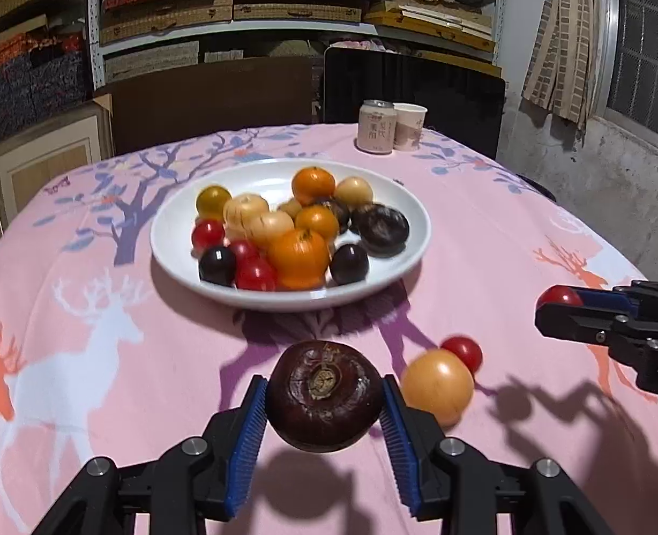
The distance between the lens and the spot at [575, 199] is 125.8 centimetres.
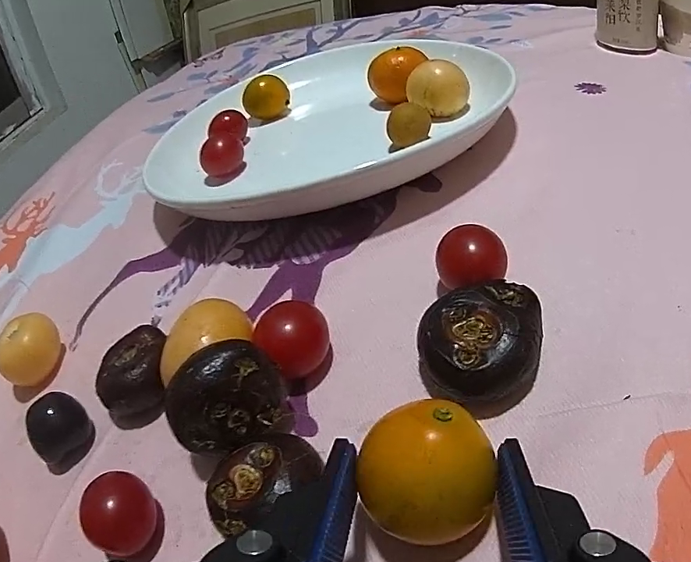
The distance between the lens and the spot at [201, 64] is 67.6 centimetres.
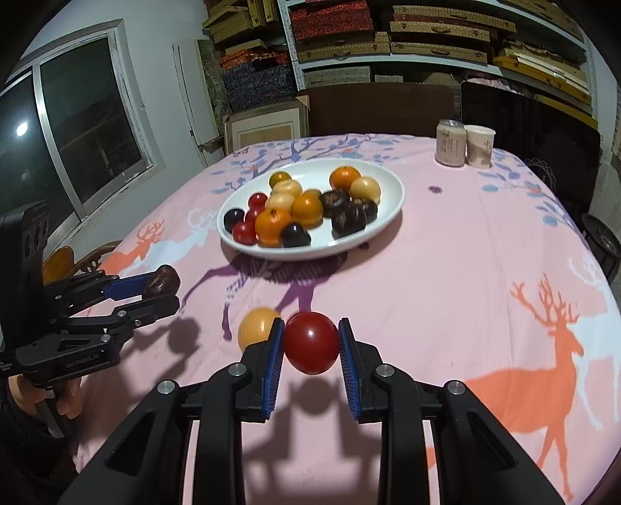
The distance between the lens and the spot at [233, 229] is 27.6 centimetres.
